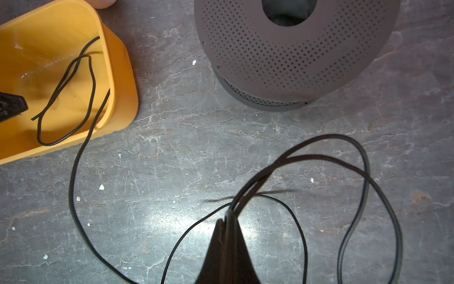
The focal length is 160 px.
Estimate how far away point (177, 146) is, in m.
0.24
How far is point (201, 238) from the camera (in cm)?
24.0
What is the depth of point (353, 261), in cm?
21.2
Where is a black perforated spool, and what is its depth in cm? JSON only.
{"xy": [276, 63], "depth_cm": 16.2}
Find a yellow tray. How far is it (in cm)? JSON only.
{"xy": [45, 37], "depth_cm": 24.2}
